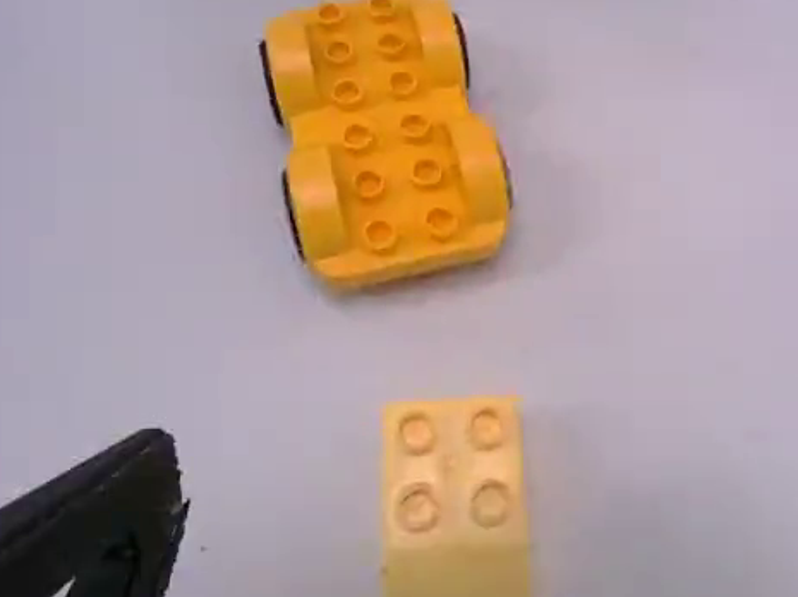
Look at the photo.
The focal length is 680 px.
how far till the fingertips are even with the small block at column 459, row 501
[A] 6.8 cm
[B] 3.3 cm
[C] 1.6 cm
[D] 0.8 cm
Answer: [B] 3.3 cm
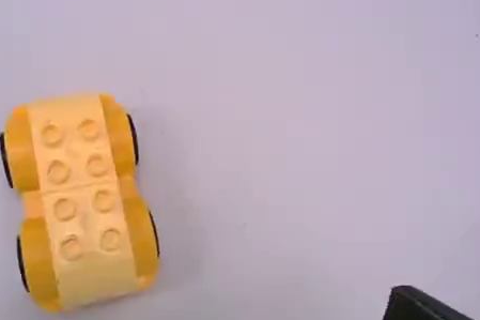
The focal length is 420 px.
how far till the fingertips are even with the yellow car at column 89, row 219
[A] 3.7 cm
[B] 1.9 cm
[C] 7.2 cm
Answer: [C] 7.2 cm
